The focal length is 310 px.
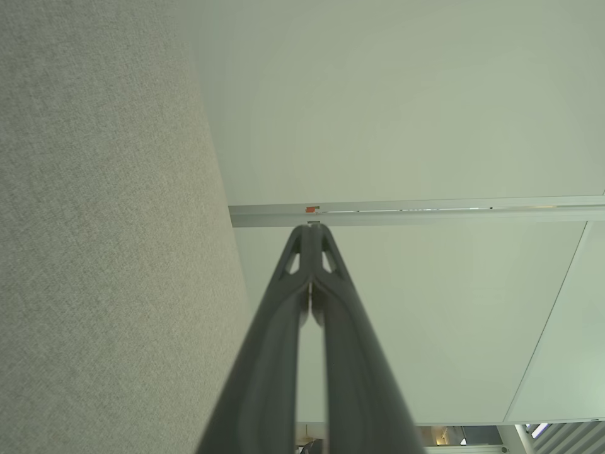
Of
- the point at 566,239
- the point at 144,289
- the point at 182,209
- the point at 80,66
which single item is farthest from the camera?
the point at 566,239

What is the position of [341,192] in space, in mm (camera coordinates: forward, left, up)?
(774, -98, 87)

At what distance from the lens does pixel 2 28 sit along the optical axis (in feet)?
0.446

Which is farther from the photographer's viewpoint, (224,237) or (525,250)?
(525,250)

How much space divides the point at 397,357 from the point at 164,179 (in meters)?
1.011

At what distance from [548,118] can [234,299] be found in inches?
29.29

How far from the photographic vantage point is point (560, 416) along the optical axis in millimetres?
1101

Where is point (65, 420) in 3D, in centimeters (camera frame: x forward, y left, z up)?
(17.8, 14.2, -11.7)

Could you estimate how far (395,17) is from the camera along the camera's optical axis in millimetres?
564

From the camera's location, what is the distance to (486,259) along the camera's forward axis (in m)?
0.825

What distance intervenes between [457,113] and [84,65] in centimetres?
67.7

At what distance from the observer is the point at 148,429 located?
25.5 centimetres

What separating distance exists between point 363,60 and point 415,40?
105mm

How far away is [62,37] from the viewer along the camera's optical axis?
0.170 meters

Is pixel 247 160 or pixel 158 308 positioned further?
pixel 247 160

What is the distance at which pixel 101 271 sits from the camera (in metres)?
0.204

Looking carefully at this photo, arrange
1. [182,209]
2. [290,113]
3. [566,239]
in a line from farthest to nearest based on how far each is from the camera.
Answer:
[566,239]
[290,113]
[182,209]

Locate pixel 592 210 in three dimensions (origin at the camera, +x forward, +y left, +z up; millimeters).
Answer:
(724, -705, 39)

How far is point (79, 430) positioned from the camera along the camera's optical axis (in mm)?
187

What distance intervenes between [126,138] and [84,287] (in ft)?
0.371

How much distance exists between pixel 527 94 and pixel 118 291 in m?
0.792

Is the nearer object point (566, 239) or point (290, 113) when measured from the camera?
point (290, 113)

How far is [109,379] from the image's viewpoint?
0.212 meters
